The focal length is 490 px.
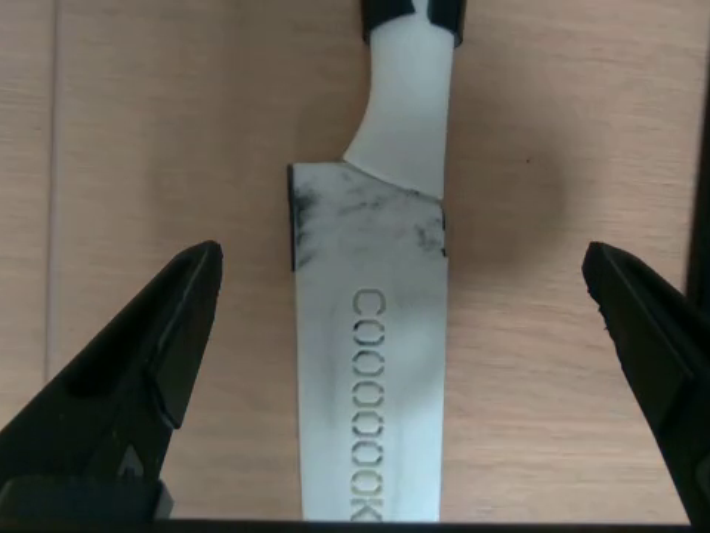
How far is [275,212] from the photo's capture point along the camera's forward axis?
16.9 centimetres

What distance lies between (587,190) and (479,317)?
0.204ft

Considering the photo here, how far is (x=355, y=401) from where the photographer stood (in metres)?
0.161

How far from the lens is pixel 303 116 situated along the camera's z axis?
0.556 ft

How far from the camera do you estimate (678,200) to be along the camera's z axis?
0.571 feet

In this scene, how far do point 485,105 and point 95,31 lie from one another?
0.137m

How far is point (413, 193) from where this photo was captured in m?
0.157

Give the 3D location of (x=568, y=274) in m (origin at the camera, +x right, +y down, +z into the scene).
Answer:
(0.080, 0.003, 0.177)

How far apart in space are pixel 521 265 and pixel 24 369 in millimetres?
177

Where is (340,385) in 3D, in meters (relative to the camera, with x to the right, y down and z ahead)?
(-0.005, 0.040, 0.162)

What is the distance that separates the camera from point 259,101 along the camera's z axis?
0.553 feet

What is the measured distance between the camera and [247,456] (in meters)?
0.171

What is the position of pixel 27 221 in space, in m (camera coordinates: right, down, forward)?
(-0.110, -0.015, 0.165)

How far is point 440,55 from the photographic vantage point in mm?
155

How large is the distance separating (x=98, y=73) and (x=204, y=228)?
63 mm

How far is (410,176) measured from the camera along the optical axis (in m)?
0.158

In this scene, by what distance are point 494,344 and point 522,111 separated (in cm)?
8.5

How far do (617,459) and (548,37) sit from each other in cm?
16.1
